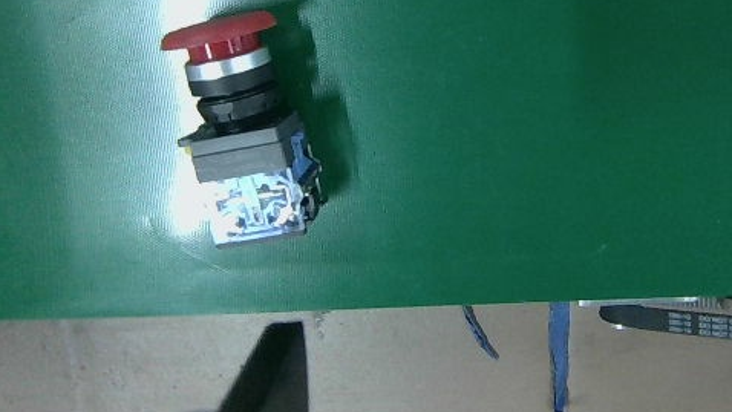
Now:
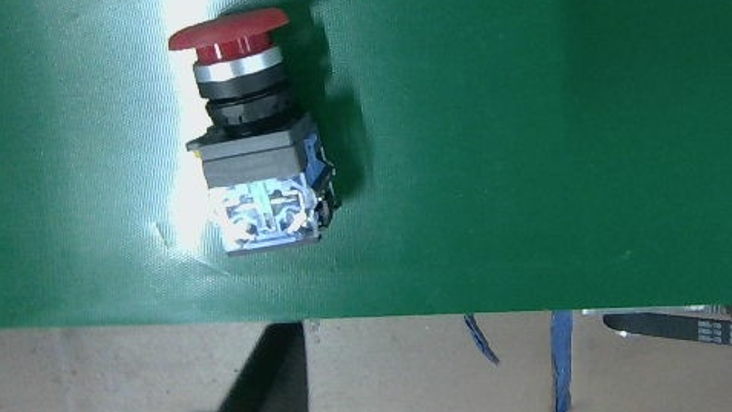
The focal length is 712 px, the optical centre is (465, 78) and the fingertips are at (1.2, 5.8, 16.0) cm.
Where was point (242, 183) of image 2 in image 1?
[231, 177]
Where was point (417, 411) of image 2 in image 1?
[418, 406]
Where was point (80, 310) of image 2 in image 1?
[76, 303]
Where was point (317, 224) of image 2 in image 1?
[303, 218]
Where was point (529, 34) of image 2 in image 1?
[520, 35]
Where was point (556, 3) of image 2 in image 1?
[552, 5]
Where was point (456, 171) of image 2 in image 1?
[441, 168]
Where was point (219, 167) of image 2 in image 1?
[209, 163]
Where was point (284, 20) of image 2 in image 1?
[272, 22]
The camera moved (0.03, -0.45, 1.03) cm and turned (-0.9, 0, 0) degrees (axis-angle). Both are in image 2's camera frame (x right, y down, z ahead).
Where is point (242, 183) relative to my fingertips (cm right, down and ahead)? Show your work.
Match in image 1: (231, 177)
Lens distortion: small
With the camera's turn undone = (231, 177) rotated by (0.9, 0, 0) degrees = (231, 166)
Shift in y = 166 - 183 = -17 px
Pixels from centre = 166 - 78 = 88 px
Depth = (focal length × move down - pixels from centre × move ahead) / shift = (712 × (-0.45) - 88 × 1.03) / (-17) = (-320.4 - 90.64) / (-17) = -411.04 / (-17) = 24.2 cm
Right of the camera = (x - centre x) × depth / focal length = (242 - 465) × 24.2 / 712 = -7.6 cm
Down from the camera = (y - centre y) × depth / focal length = (183 - 78) × 24.2 / 712 = 3.6 cm
Offset = (right, down, depth) - fingertips = (-7.6, 3.6, 24.2) - (1.2, 5.8, 16.0) = (-8.8, -2.2, 8.2) cm
If I closed now, would that point be between the fingertips? no
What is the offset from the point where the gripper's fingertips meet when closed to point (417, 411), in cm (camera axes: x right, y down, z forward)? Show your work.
Match in image 1: (418, 406)
Lens distortion: small
With the camera's turn undone = (418, 406) rotated by (0.9, 0, 0) degrees = (418, 393)
Shift in y = 393 - 411 = -18 px
Pixels from centre = 393 - 78 = 315 px
Depth = (focal length × move down - pixels from centre × move ahead) / shift = (712 × (-0.45) - 315 × 1.03) / (-18) = (-320.4 - 324.45) / (-18) = -644.85 / (-18) = 35.8 cm
Right of the camera = (x - centre x) × depth / focal length = (417 - 465) × 35.8 / 712 = -2.4 cm
Down from the camera = (y - centre y) × depth / focal length = (411 - 78) × 35.8 / 712 = 16.7 cm
Offset = (right, down, depth) - fingertips = (-2.4, 16.7, 35.8) - (1.2, 5.8, 16.0) = (-3.6, 10.9, 19.8) cm
If I closed now, would that point be between the fingertips? no
